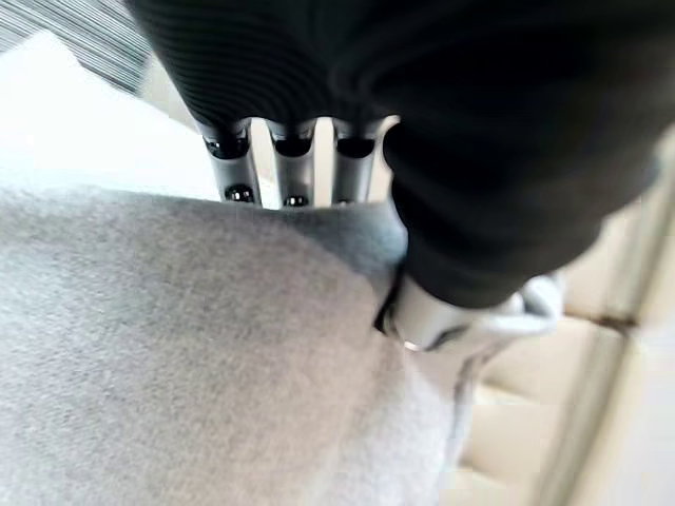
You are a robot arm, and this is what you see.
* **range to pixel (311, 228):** 109mm
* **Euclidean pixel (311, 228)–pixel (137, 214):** 50mm
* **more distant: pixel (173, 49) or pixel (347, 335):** pixel (347, 335)
